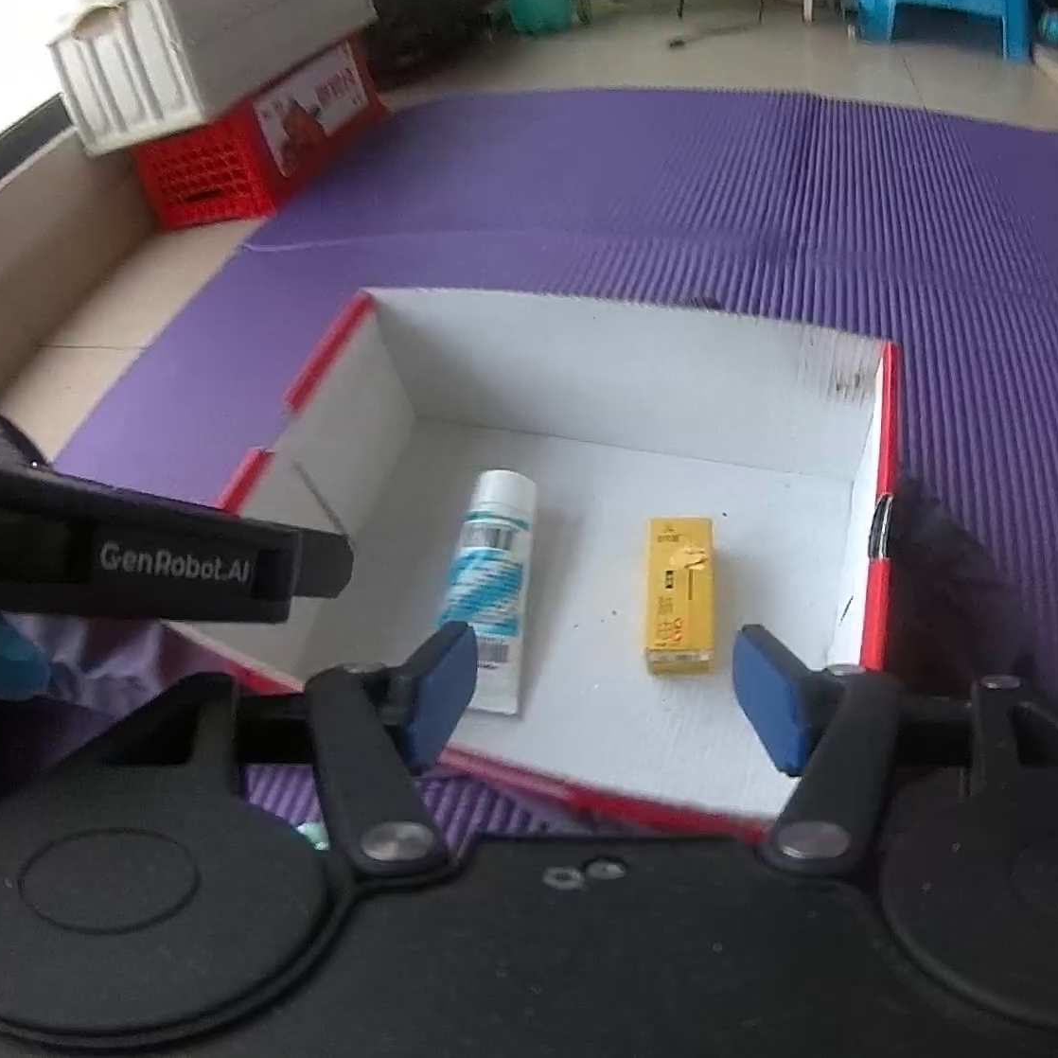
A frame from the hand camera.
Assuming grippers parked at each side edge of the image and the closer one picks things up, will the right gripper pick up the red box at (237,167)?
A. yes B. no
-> B. no
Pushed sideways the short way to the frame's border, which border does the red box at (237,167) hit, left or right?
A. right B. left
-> B. left
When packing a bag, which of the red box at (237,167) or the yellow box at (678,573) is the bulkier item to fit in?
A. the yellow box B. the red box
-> B. the red box
